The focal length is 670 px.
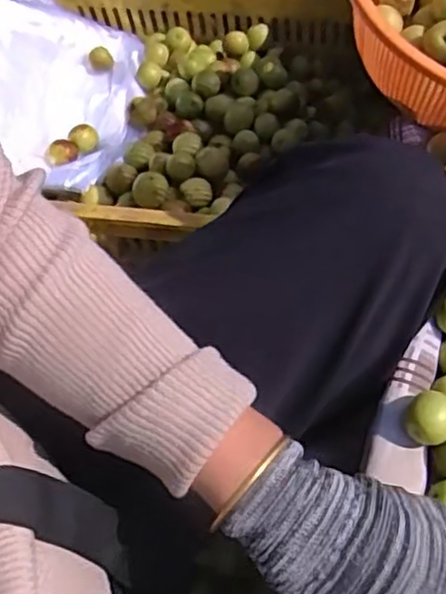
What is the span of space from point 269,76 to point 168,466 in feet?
2.01

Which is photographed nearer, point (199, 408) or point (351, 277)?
point (199, 408)

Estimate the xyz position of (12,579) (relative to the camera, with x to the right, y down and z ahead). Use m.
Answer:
(-0.088, 0.119, 0.300)

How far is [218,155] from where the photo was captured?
2.434ft

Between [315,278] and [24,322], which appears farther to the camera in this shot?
[315,278]

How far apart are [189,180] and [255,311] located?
0.34 meters

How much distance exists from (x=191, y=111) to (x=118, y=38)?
0.576 feet

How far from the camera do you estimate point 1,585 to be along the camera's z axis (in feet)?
0.98

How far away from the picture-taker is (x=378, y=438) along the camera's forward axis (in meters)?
0.43

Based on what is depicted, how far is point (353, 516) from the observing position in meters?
0.31

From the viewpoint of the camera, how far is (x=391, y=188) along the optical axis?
1.271 feet

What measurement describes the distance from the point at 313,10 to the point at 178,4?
18.4cm

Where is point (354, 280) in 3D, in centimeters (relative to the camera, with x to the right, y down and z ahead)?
(7.8, -1.0, 38.7)

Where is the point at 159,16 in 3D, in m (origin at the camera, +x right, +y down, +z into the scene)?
(-0.085, -0.384, 0.910)

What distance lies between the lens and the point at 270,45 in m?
0.88

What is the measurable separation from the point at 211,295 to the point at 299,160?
0.330ft

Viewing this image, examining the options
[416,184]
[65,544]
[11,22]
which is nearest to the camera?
[65,544]

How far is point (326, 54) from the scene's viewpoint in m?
0.90

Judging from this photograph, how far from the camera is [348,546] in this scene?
296 millimetres

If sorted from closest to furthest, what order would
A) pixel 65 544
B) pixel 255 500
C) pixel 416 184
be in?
1. pixel 255 500
2. pixel 65 544
3. pixel 416 184

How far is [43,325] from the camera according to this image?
1.081ft

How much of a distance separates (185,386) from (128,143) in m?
0.53

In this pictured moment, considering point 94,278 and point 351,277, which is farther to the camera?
point 351,277
